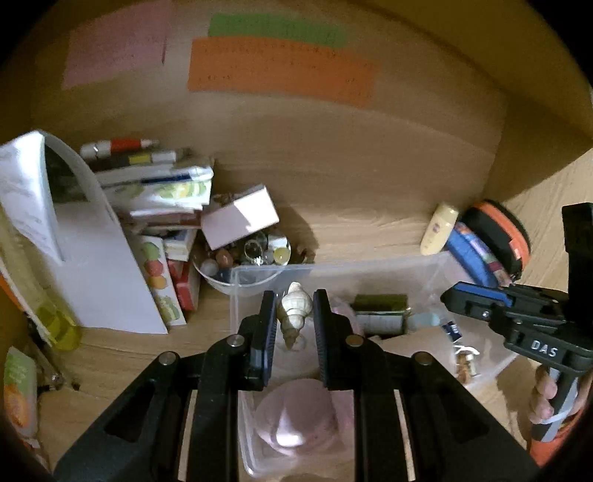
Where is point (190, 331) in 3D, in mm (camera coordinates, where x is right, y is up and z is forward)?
(-110, -95, 205)

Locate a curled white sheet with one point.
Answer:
(93, 267)

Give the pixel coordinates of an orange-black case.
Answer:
[500,230]

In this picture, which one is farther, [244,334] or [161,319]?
[161,319]

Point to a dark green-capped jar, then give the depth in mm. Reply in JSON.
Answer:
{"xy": [380, 313], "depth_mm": 187}

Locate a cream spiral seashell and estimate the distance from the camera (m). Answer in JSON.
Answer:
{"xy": [295, 313], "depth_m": 0.121}

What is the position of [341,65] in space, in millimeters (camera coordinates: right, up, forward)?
(50, 191, 192)

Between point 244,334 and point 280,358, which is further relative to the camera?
point 280,358

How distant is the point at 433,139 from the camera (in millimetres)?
268

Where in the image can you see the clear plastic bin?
(371, 268)

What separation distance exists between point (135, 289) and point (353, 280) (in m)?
0.207

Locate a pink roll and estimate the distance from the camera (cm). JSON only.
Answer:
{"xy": [293, 415], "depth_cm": 11.4}

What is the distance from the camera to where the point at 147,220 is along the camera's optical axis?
14.1cm

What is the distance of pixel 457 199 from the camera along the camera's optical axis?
345 mm

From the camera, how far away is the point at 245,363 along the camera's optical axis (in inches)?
2.84

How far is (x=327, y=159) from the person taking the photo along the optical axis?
0.260m

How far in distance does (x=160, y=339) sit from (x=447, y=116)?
46.6 centimetres

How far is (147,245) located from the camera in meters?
0.152

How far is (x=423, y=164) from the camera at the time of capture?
290mm

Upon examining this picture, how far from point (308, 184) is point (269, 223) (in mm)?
93

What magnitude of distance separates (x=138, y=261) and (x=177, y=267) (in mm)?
36

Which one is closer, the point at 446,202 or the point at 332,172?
the point at 332,172

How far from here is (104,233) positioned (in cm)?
11.4
